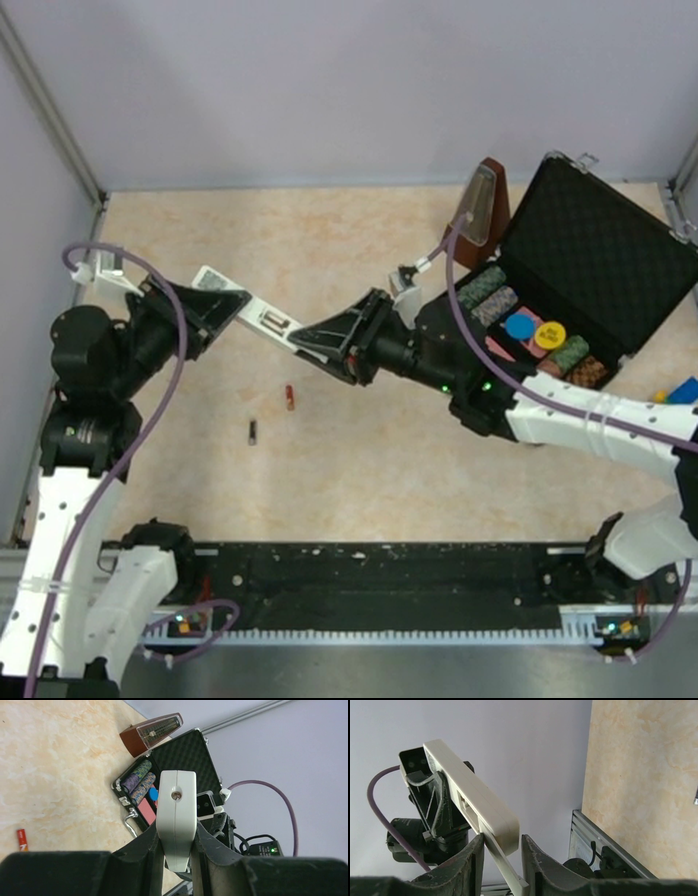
(1) Align with the remote control at x=467, y=795: left or right?
[1] right [2] left
Solution: [2]
(2) How far should the end effector advance along its axis to be level with the remote control at x=467, y=795?
Solution: 0.9 inches
